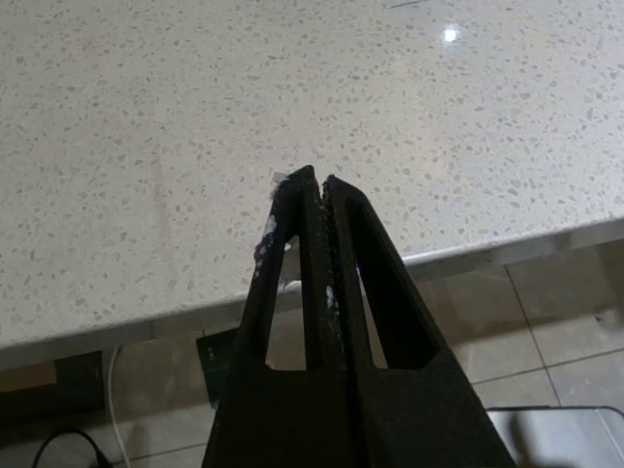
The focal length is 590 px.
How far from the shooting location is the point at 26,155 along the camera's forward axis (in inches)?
11.72

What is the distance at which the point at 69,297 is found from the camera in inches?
10.65

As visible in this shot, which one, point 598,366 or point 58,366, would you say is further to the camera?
point 598,366

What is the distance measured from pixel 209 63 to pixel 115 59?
0.053 m

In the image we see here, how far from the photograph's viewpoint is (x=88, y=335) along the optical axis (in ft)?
0.884

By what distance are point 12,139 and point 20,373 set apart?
0.656 m

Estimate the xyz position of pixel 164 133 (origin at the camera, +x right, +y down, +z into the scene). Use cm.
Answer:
(-7.8, -5.3, 30.7)

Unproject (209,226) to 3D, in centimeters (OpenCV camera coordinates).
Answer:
(-5.1, -0.4, 28.8)

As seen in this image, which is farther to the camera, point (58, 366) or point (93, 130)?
point (58, 366)

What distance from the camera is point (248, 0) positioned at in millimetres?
347

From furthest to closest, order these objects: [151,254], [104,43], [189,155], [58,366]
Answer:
[58,366] → [104,43] → [189,155] → [151,254]

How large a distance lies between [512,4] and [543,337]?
0.961m

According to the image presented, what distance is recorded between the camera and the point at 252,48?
1.093ft

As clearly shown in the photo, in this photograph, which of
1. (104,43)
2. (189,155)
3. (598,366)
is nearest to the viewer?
(189,155)

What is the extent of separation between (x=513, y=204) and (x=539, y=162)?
0.030 meters

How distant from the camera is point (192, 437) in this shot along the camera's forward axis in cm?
106.7

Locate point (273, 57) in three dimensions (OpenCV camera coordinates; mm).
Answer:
(-23, -100, 331)

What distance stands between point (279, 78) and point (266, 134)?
37mm

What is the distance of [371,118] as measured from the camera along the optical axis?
318mm

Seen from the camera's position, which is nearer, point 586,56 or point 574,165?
point 574,165

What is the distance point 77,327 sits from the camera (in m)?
0.266

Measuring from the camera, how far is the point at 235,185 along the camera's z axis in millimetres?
298

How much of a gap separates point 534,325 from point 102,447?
0.850 meters
